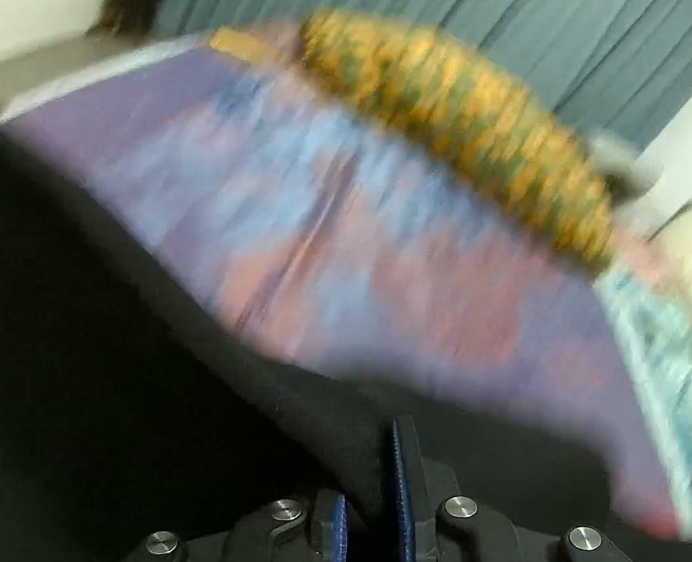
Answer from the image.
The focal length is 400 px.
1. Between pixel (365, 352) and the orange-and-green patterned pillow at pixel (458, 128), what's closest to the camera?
Pixel (365, 352)
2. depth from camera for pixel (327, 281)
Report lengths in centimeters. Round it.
44 centimeters
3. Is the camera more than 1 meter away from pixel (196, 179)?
No
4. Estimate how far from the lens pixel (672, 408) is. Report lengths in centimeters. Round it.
70 centimeters
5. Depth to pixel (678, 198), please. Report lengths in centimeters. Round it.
156 centimeters
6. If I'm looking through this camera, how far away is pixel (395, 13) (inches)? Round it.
70 inches
